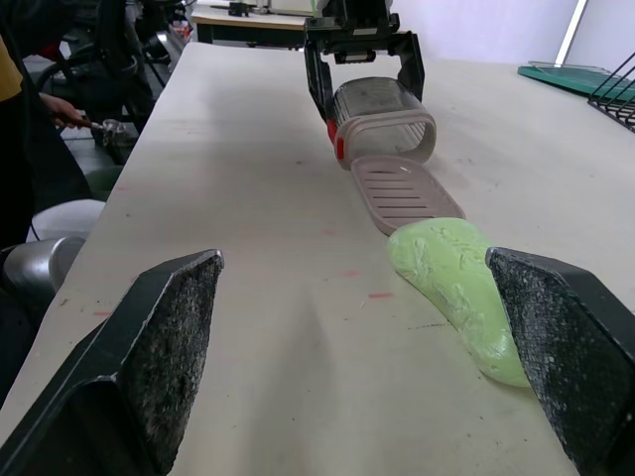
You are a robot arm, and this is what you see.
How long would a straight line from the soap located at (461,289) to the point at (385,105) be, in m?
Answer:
approx. 0.165 metres
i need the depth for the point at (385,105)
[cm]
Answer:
approx. 27.2 centimetres
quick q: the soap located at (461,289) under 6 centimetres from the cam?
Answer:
no
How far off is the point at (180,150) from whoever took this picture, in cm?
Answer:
approx. 29.3 centimetres
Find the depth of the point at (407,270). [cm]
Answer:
approx. 17.7 centimetres
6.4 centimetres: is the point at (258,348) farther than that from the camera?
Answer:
yes
